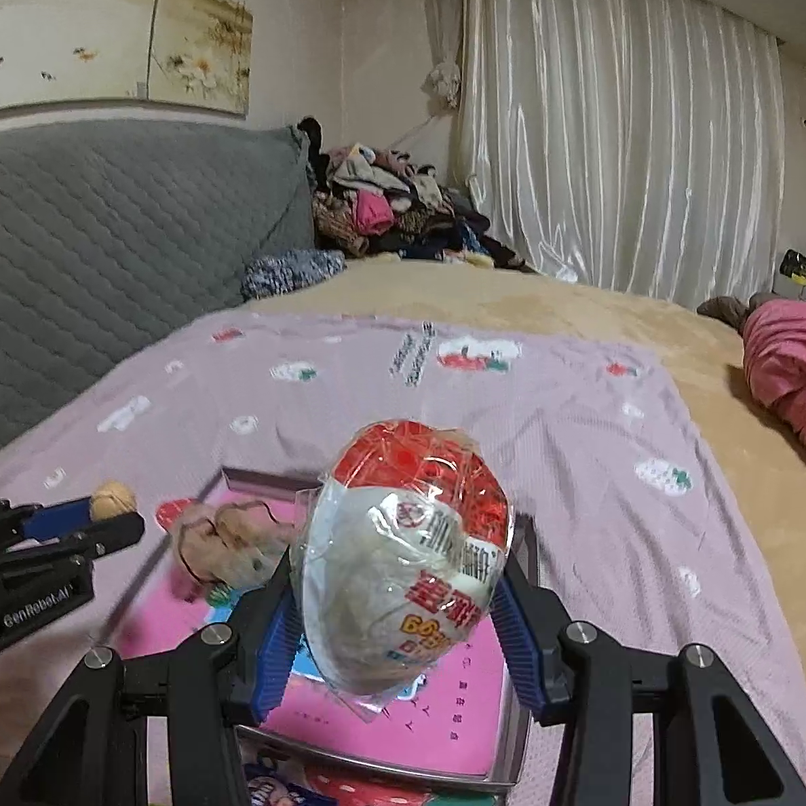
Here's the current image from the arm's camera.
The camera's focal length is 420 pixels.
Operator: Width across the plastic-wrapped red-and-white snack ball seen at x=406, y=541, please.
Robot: ~4.6 cm
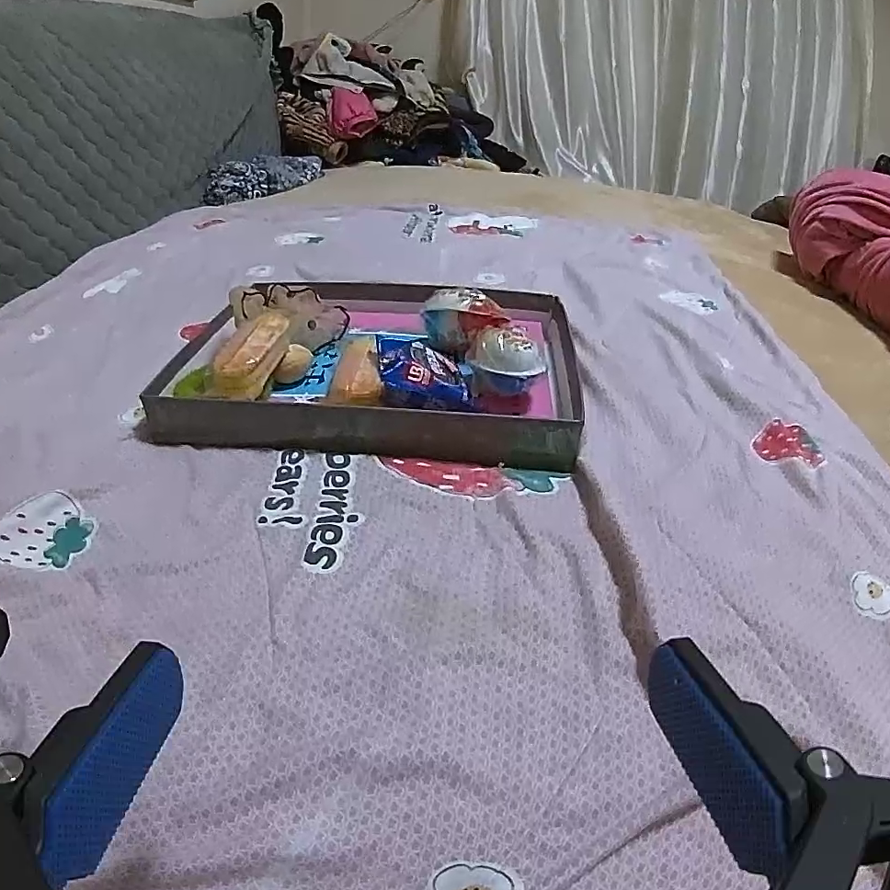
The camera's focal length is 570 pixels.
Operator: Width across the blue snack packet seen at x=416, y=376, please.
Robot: ~5.8 cm
